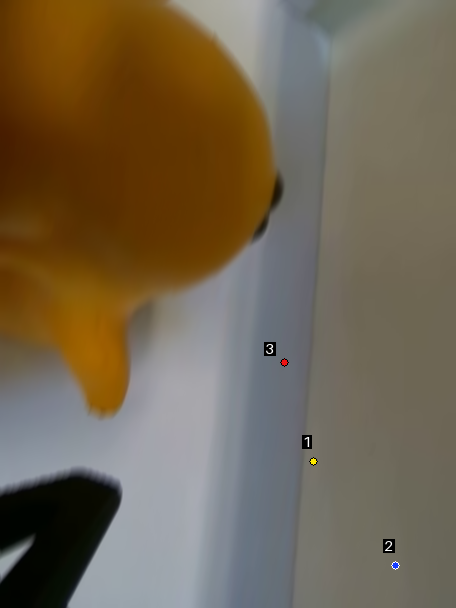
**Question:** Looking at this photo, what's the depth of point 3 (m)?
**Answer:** 0.241 meters

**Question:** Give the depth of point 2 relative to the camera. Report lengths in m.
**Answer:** 0.189 meters

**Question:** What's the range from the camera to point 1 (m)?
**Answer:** 0.237 meters

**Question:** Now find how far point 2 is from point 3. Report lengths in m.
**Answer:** 0.102 meters

